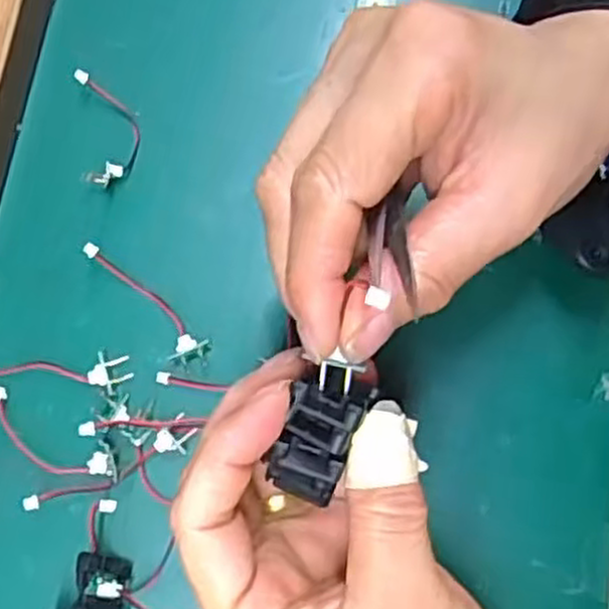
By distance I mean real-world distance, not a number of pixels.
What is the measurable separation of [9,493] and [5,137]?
133 millimetres

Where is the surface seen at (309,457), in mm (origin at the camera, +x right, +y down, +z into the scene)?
(1, 41, 207)

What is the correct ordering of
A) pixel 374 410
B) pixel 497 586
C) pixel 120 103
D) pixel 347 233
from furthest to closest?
pixel 120 103, pixel 497 586, pixel 374 410, pixel 347 233

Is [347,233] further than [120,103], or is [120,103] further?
[120,103]

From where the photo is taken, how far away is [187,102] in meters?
0.317

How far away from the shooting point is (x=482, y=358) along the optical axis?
29.1 cm

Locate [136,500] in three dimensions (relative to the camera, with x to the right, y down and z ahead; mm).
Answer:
(-63, 73, 290)

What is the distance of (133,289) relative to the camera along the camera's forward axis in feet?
0.988

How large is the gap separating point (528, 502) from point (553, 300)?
0.075 m

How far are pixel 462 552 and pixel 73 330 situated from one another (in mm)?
168

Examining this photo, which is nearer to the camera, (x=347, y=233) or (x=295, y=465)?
(x=347, y=233)

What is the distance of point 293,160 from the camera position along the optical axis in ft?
0.637

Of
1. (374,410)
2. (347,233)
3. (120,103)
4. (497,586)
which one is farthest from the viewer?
(120,103)

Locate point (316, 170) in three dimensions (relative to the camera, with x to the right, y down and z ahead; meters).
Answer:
(0.003, -0.031, 0.180)

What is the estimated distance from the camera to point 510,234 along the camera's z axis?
0.643 ft

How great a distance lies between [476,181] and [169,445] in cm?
15.6

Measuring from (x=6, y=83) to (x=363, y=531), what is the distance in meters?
0.213

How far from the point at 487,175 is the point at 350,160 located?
0.037 m

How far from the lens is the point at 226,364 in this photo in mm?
294

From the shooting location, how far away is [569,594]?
0.925 feet

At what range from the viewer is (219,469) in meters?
0.197

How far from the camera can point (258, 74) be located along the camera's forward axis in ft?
1.049

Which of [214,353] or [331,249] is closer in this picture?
[331,249]
